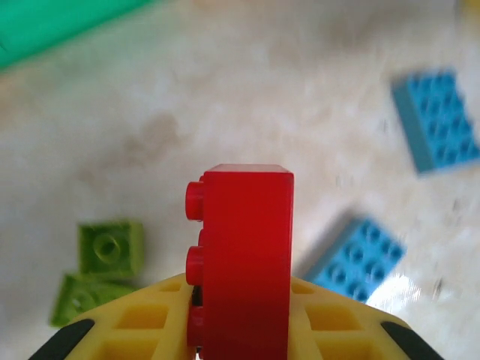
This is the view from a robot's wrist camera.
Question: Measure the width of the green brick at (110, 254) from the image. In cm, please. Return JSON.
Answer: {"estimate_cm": 3.5}

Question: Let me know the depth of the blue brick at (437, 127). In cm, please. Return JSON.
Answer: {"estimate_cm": 18.6}

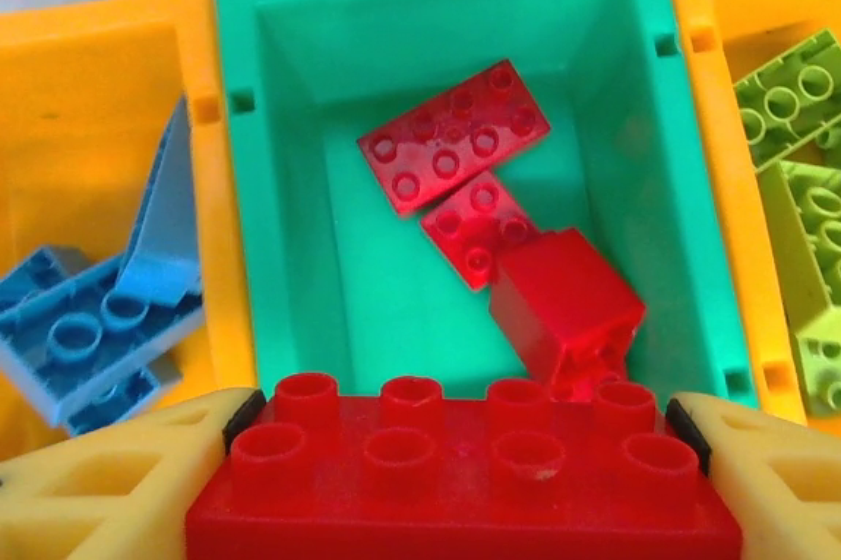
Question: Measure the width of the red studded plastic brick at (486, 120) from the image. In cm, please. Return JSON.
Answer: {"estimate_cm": 3.0}

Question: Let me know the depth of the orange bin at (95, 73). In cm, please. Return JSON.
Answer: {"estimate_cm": 16.5}

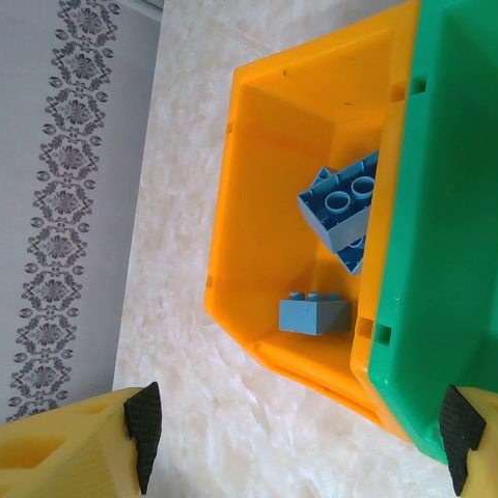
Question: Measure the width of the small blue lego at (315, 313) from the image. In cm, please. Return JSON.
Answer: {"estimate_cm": 2.4}

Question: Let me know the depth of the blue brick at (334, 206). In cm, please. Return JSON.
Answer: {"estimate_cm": 21.0}

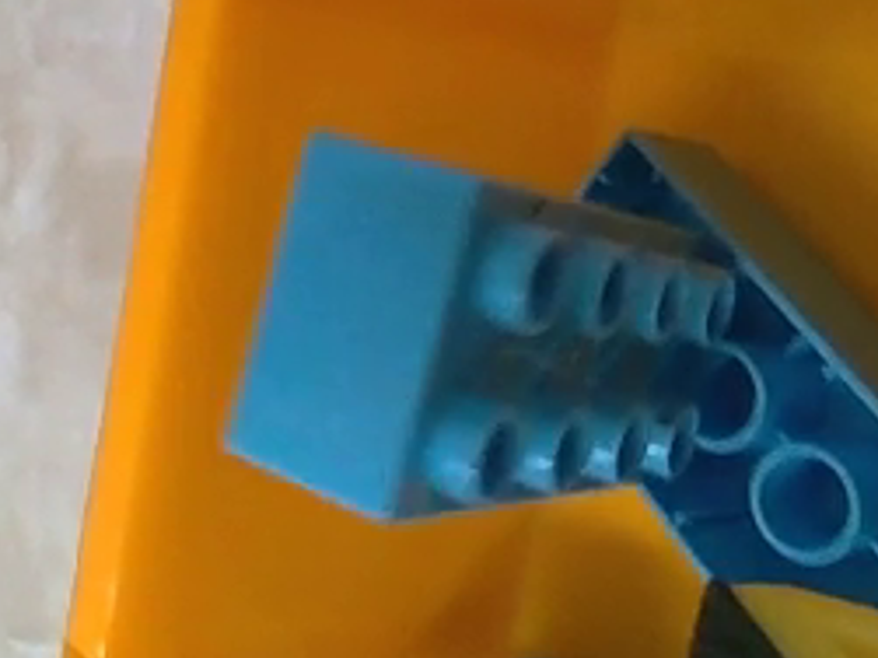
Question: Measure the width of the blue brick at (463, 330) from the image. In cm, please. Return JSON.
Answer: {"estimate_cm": 3.3}

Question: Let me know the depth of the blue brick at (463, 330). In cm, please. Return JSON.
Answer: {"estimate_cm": 13.3}

